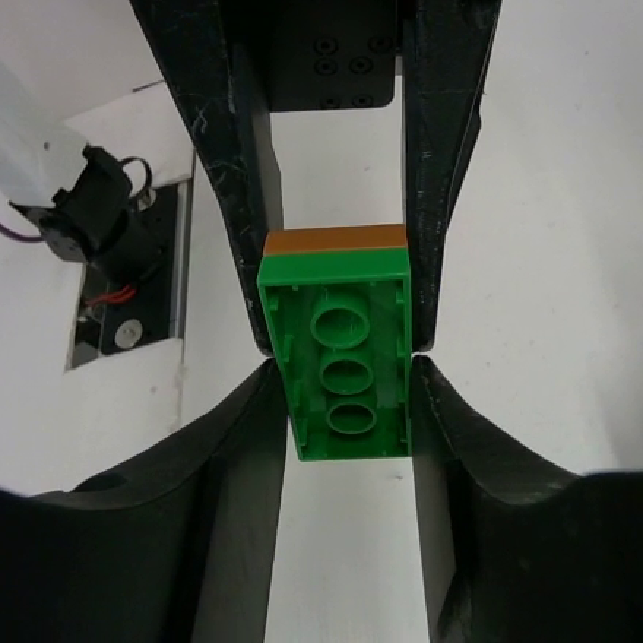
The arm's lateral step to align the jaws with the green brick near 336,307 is 0.2 cm to the left.
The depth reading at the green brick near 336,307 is 12.2 cm.
